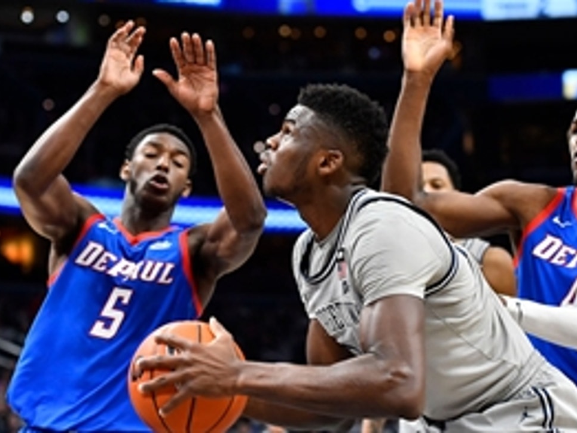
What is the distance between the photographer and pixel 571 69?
29232 millimetres

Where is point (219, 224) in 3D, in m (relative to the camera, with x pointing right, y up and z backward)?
(-0.33, -0.04, -5.07)

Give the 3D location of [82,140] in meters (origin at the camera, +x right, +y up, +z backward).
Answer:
(-0.96, 0.36, -5.00)

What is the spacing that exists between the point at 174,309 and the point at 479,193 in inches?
59.1

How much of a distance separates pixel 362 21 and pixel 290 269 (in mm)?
7310

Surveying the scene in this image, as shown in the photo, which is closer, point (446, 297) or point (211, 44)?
point (446, 297)

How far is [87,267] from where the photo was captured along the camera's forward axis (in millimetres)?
5063

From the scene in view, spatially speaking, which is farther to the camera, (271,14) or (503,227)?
(271,14)

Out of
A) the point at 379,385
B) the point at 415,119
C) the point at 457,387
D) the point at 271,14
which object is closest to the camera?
the point at 379,385

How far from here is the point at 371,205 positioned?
3077mm

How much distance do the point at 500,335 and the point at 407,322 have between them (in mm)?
530

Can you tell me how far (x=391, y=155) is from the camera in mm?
4335

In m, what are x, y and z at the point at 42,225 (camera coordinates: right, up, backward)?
(-1.16, -0.04, -5.06)

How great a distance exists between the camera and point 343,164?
327cm

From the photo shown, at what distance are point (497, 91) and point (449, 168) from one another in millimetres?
21962

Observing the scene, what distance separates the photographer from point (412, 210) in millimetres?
3061

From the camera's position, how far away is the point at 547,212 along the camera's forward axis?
448 centimetres

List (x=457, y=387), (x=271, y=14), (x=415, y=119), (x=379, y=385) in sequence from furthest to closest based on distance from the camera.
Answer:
(x=271, y=14) → (x=415, y=119) → (x=457, y=387) → (x=379, y=385)

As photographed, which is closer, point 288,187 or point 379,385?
point 379,385

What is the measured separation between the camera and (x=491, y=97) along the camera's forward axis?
27712 mm

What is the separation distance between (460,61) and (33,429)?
2756cm

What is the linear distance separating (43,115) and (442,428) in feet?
86.6

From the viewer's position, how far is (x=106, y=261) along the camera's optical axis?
16.6 ft
